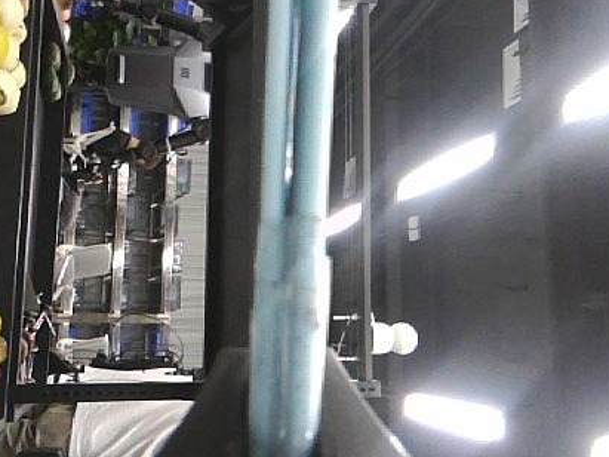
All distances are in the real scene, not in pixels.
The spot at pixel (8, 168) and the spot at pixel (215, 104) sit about 798 mm from each other.
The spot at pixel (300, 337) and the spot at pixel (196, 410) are 17 mm apart.
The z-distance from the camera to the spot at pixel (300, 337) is 102 mm.
